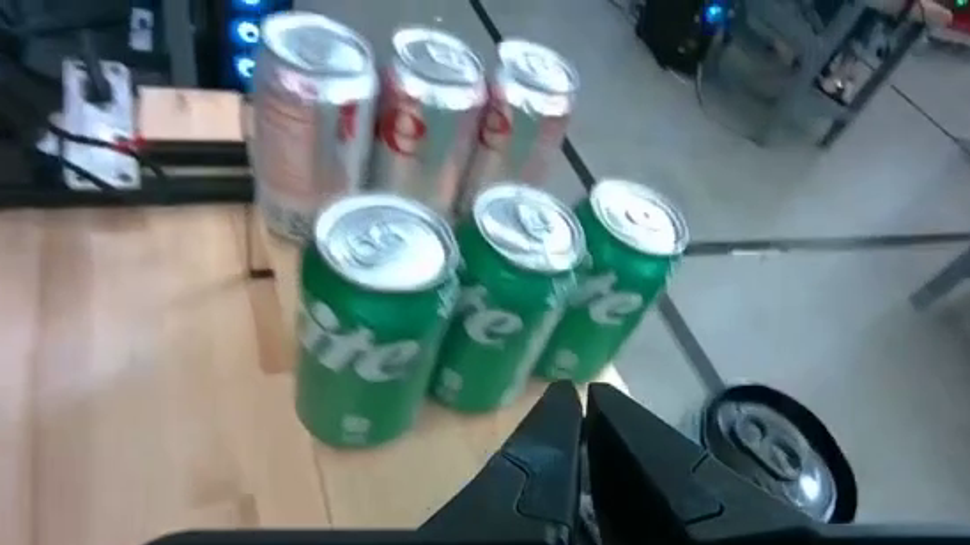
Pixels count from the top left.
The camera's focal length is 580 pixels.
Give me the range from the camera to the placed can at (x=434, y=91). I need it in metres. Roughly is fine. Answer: 0.32
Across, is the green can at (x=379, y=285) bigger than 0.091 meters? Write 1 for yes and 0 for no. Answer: 0
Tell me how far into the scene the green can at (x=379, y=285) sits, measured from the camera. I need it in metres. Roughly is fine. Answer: 0.21
